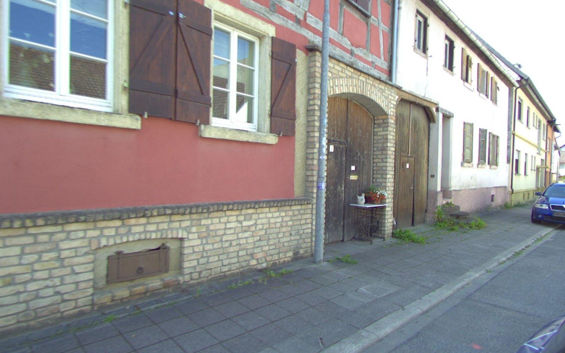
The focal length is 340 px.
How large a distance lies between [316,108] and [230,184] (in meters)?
2.06

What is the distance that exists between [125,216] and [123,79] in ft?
4.41

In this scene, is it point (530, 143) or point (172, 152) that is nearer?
point (172, 152)

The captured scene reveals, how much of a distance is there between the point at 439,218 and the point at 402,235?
3.25 m

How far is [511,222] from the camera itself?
1149 cm

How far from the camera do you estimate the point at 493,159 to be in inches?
603

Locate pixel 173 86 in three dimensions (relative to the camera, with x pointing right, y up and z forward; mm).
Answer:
(-1229, 977, 3733)

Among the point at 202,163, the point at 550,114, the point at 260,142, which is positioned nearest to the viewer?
the point at 202,163

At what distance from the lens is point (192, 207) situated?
3817mm

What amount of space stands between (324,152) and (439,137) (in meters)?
6.61

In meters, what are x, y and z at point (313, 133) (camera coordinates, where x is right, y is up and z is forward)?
(0.51, 0.68, 5.60)

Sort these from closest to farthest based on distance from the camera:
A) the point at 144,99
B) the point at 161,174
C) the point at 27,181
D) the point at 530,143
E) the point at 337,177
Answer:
the point at 27,181, the point at 144,99, the point at 161,174, the point at 337,177, the point at 530,143

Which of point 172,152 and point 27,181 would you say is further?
point 172,152

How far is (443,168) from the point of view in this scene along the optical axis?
10.5m

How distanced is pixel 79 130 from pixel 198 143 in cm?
133

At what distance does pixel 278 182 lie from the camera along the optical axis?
513 cm

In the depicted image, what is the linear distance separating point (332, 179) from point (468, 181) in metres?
8.30

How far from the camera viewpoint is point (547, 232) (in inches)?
389

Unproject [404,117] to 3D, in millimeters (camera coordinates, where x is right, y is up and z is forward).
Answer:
(3186, 1496, 9035)

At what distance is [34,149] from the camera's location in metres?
2.81

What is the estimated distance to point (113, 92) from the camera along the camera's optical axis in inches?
137

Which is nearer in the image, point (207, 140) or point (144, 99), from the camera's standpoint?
point (144, 99)

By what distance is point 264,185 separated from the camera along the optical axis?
490cm
